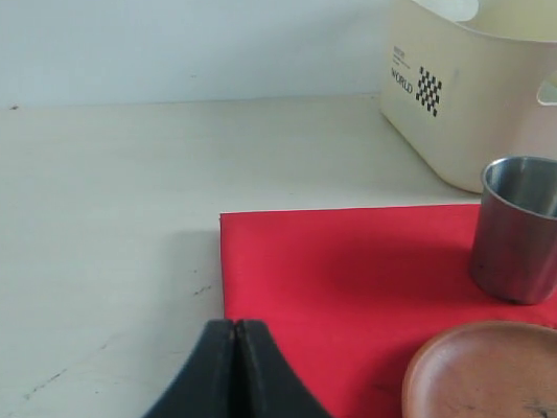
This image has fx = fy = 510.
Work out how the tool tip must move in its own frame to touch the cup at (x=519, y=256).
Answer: right: 17.7 cm, down: 6.3 cm, forward: 19.5 cm
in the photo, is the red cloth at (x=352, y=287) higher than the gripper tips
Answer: yep
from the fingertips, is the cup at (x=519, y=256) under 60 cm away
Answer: yep
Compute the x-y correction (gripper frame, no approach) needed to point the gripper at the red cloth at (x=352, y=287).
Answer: right: 8.3 cm, down: 10.1 cm
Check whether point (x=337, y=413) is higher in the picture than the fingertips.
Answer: nope
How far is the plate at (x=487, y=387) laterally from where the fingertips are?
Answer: right: 14.1 cm
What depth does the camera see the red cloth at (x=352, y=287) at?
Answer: 36.4 cm
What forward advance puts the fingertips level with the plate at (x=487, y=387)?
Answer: 13.9 cm
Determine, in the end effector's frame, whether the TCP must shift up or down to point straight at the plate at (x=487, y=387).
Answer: down
